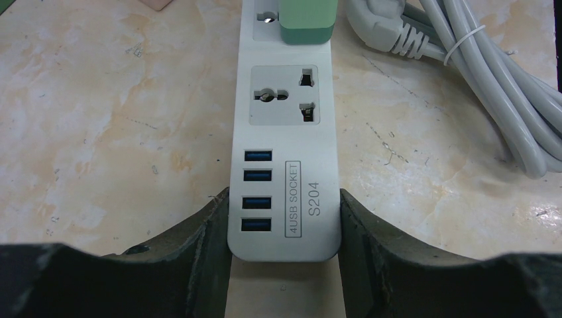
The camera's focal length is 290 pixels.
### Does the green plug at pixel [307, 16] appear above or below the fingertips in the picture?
Above

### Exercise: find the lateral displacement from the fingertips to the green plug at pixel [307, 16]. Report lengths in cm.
Right 1.0 cm

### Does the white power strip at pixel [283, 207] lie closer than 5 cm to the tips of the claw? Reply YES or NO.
YES

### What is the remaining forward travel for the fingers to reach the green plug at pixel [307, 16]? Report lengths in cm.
5.8 cm

